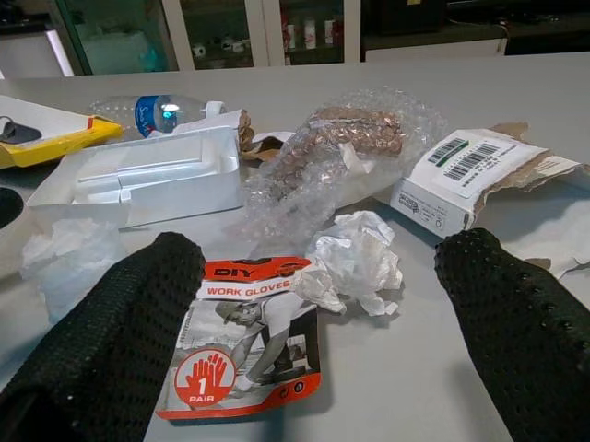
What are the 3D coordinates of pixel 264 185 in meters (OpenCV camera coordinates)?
(-0.020, -0.020, 0.237)

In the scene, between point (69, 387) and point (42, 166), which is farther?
point (42, 166)

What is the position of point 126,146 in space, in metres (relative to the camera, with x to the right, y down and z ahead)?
(-0.149, -0.063, 0.328)

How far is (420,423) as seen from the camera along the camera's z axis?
143 mm

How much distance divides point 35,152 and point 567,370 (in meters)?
0.366

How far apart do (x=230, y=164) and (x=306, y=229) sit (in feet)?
0.326

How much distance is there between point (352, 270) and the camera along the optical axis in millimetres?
179

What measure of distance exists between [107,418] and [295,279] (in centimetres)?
11.8

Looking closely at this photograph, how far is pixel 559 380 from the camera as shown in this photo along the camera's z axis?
59 mm

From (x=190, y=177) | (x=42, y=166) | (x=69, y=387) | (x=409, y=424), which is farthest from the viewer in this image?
(x=42, y=166)

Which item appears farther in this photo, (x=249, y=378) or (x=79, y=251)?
(x=79, y=251)

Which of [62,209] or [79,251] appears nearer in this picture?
[79,251]

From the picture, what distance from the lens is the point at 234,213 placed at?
0.279 m

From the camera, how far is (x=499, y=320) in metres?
0.075

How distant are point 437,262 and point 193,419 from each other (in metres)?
0.119

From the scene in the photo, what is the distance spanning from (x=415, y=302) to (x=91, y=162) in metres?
0.271

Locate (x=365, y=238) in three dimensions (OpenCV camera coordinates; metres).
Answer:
(0.033, 0.010, 0.177)

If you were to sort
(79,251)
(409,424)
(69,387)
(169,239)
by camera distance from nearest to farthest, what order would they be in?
(69,387) < (169,239) < (409,424) < (79,251)

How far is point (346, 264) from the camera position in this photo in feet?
0.591

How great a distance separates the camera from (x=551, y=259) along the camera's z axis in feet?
0.646

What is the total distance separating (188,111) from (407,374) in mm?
336

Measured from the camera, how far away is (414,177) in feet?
0.741

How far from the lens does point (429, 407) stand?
148mm
